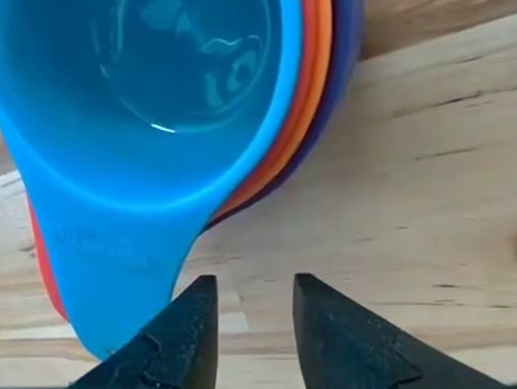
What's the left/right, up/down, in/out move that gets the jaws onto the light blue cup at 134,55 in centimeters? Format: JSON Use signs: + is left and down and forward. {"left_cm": 3.4, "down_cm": -5.3, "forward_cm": 4.5}
